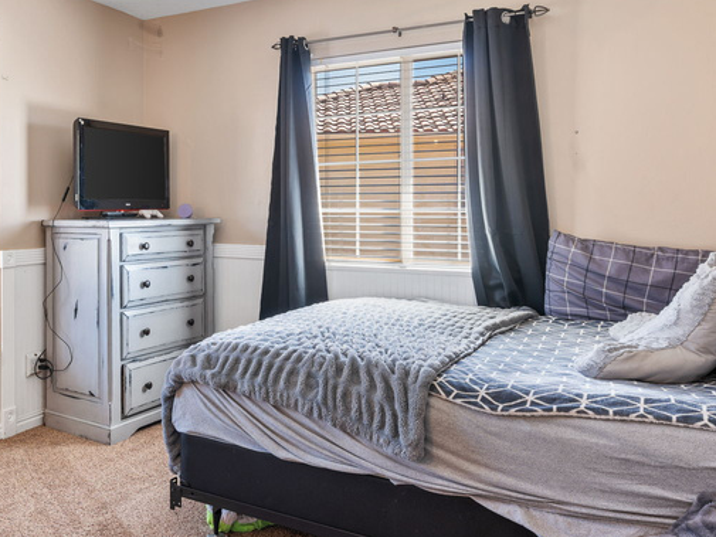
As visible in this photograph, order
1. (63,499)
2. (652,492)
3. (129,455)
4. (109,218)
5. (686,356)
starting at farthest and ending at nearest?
(109,218), (129,455), (63,499), (686,356), (652,492)

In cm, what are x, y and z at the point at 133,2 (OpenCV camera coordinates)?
(-140, -168, 396)

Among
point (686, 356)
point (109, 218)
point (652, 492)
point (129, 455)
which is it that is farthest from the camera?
point (109, 218)

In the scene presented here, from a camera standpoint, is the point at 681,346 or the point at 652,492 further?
the point at 681,346

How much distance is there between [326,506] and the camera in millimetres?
2350

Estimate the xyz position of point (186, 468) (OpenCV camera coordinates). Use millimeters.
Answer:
(-658, 754, 2550)

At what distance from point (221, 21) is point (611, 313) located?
109 inches

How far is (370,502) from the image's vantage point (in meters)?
2.29

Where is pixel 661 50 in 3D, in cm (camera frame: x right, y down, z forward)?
(134, -101, 335)

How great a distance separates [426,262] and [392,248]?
0.67ft

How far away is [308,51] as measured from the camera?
12.9 ft

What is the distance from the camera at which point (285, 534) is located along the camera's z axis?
2.62m

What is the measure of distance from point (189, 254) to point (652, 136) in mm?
2446

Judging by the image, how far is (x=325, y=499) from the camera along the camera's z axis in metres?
2.35

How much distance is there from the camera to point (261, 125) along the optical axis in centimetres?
413

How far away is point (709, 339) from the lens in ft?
7.75

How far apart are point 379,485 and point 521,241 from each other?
1.67 metres

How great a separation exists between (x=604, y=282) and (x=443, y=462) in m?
1.52

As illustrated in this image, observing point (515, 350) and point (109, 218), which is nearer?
point (515, 350)

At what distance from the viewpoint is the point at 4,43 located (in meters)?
3.26

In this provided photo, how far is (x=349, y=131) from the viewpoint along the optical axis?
3971mm

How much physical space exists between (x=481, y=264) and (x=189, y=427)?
1.75 meters
